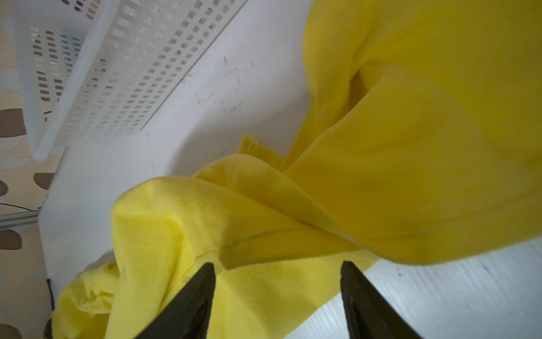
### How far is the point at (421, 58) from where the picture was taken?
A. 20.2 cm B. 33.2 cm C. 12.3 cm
C

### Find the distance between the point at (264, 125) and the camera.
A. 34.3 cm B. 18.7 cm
B

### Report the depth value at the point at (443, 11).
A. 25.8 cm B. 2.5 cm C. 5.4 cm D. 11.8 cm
D

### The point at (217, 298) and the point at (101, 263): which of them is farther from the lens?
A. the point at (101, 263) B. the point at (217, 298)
A

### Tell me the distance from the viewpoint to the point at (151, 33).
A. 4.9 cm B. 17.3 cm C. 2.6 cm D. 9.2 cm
B

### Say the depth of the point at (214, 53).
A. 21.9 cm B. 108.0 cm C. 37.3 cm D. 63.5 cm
A

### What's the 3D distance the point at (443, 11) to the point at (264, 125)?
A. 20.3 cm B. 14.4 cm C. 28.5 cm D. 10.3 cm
B

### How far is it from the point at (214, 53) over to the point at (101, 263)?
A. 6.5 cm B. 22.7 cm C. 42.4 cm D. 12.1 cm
C

